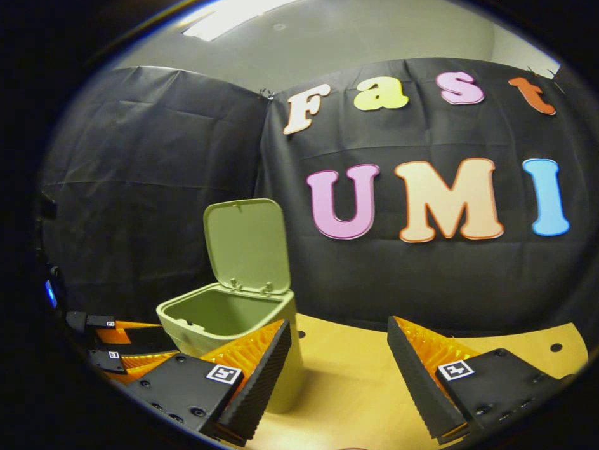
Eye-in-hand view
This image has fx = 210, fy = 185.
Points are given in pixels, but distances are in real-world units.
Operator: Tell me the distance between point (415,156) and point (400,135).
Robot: That's roughly 119 millimeters.
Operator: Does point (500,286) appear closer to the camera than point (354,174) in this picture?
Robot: yep
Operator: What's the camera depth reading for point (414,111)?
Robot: I'd estimate 608 millimeters.
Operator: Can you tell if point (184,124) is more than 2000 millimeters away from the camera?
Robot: nope
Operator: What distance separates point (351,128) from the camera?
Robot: 778 millimeters or so.
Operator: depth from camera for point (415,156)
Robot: About 605 millimeters from the camera.
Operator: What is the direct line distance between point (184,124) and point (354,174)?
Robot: Around 1037 millimeters.
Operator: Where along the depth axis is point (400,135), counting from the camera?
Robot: I'd say 644 millimeters.
